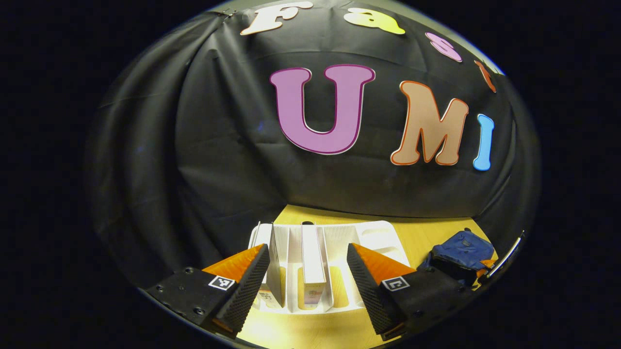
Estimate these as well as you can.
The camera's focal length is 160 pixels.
Input: From the camera's point of view, is the spot at pixel column 351, row 152 more than 86 centimetres away?
Output: nope
Input: hey which is further back, the spot at pixel column 421, row 198 or the spot at pixel column 341, row 279
Output: the spot at pixel column 421, row 198
Input: Say whether the spot at pixel column 222, row 245 is located less than 20 centimetres from the camera that shot this.
Output: nope
Input: i need the depth for the spot at pixel column 372, row 197
A rough figure will do. Don't use digits.
Output: fifty-six centimetres
